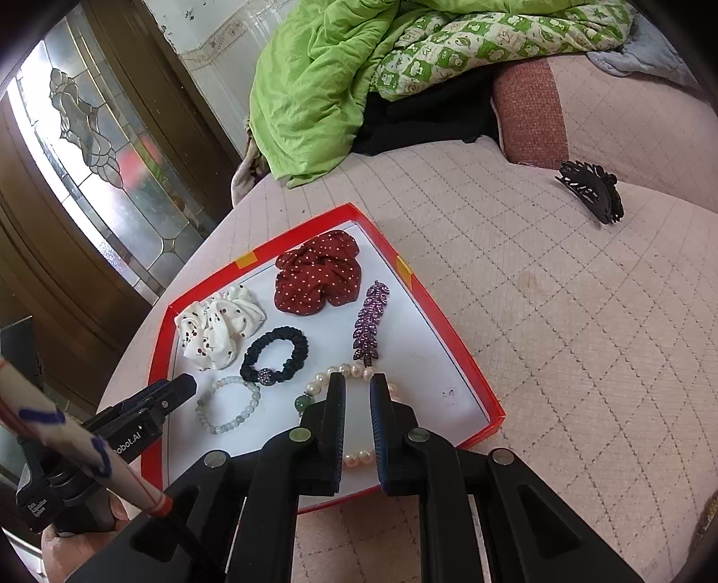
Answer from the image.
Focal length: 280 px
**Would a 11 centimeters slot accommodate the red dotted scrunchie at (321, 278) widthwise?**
Yes.

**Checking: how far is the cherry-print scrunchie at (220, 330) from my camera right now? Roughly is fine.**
21 centimeters.

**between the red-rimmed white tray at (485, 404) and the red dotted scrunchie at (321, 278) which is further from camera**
The red dotted scrunchie.

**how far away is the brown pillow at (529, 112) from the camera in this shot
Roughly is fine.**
25 centimeters.

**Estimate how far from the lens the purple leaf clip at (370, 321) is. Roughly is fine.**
20 centimeters.

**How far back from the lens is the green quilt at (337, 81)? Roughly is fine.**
33 centimeters.

